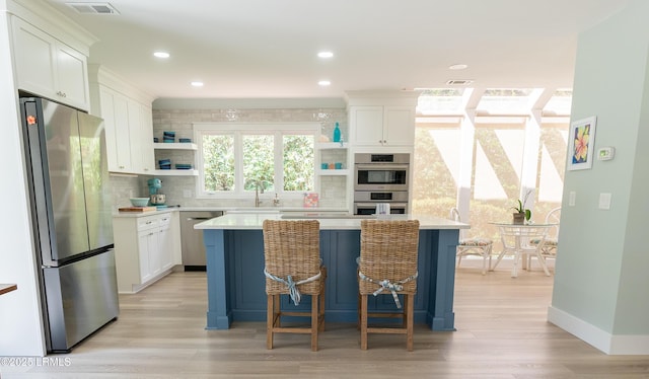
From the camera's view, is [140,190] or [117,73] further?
[140,190]

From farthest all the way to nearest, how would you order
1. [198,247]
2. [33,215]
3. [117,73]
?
[198,247], [117,73], [33,215]

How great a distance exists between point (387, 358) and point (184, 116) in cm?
439

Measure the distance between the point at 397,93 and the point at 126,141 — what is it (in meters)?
3.68

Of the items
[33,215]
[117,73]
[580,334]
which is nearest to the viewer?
[33,215]

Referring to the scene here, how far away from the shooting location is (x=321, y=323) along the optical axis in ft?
8.11

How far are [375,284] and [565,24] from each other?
8.19ft

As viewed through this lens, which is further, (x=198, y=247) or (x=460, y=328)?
(x=198, y=247)

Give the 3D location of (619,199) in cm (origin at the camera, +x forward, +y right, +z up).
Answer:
(203, 213, -7)

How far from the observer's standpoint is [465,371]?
1953 mm

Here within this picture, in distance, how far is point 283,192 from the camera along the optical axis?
15.3 feet

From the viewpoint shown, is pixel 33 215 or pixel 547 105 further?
pixel 547 105

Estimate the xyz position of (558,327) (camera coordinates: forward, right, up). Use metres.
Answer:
(2.54, 2.11, -1.25)

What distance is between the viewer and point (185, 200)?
181 inches

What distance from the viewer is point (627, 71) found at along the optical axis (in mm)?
2002

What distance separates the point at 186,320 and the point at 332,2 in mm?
2954

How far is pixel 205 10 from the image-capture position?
79.0 inches

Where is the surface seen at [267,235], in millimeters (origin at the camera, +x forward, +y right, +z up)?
(2070, -423, -341)

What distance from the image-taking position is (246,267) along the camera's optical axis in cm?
261

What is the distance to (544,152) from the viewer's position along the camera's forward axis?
176 inches

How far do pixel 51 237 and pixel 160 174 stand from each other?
2416 millimetres

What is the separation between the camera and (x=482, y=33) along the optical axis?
2.32 m

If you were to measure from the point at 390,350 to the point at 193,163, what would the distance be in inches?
155
